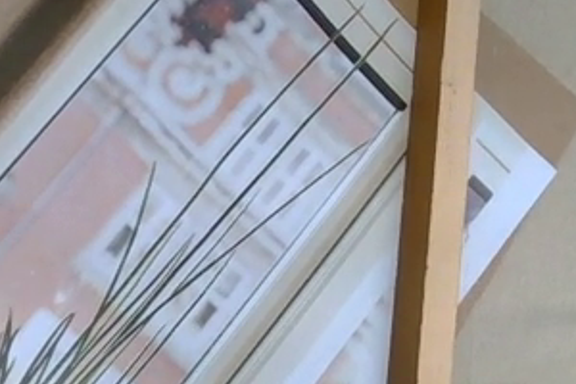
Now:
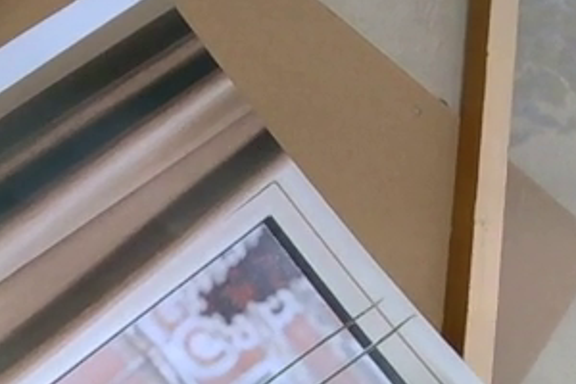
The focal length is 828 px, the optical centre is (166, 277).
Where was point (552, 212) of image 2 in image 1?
[527, 71]
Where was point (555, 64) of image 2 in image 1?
out of view
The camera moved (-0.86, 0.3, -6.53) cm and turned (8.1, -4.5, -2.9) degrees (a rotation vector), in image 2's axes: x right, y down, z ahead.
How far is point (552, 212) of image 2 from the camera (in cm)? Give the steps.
Same point in image 1: (527, 71)
Lens distortion: small
Corrected for the turn = (527, 71) rotated by (-8.1, 4.5, 2.9) degrees = (605, 207)
Parallax in x = 605 - 552 = 53 px
Pixels from centre = 605 - 166 = 439 px
Depth = (focal length · move right - pixels from centre · move ahead) / parallax = (828 · (-0.86) - 439 · (-6.53)) / 53 = (-712.08 - (-2866.67)) / 53 = 2154.59 / 53 = 40.7 cm
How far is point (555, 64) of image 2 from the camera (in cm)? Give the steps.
Same point in image 1: out of view, so can't triangulate
Depth by eye ≈ 41.7 cm
